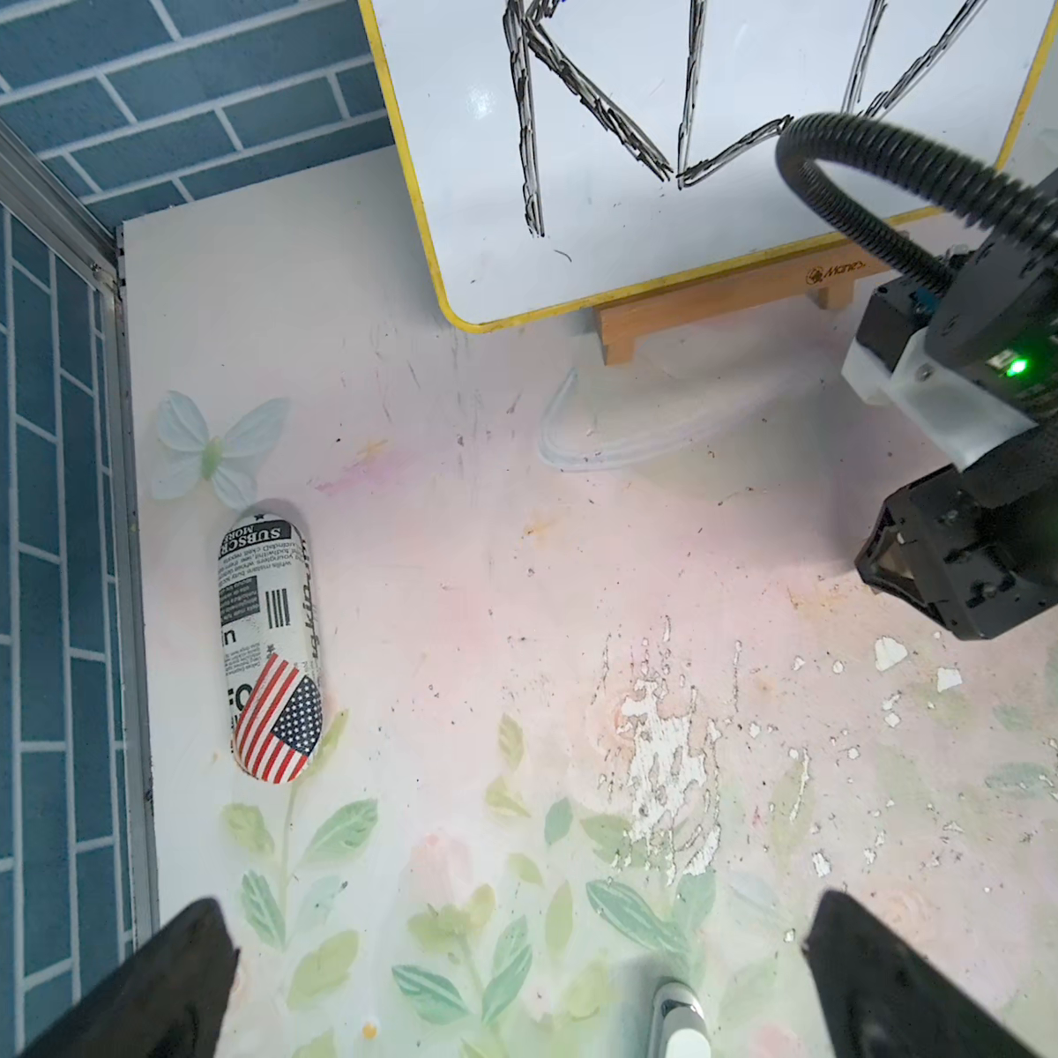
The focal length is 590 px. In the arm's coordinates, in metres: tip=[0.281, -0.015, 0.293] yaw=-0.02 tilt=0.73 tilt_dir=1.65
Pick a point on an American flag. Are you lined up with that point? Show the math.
American flag: at (270, 640)
Where the gripper would land if lowered vertically: (557, 776)
Error right in the picture ≈ -0.177 m
Error up in the picture ≈ 0.077 m
Picture right, in the arm's axes = (cos(yaw), sin(yaw)) = (cos(-0.02), sin(-0.02)) = (1.000, -0.020)
Picture up, in the arm's axes = (-sin(yaw), cos(yaw)) = (0.020, 1.000)
Move = error right × picture right + error up × picture up = -0.177 × (1.000, -0.020) + 0.077 × (0.020, 1.000) = (-0.175, 0.081) m
New position = tip + move = (0.281, -0.015) + (-0.175, 0.081) = (0.106, 0.066) m
Length of the move = √((-0.175)² + 0.081²) = 0.193 m
Lined up (within 0.02 m)? 0.193 ≥ 0.02, so no
